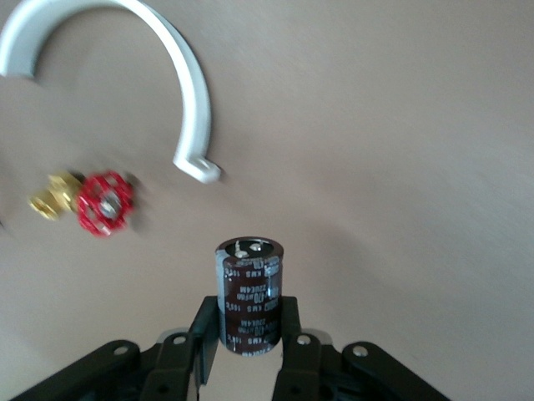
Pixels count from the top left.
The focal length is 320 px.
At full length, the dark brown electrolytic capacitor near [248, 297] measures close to 5 cm.
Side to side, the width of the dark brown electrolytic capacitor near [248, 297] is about 3 cm.
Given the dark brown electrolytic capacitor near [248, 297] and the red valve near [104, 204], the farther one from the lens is the red valve.
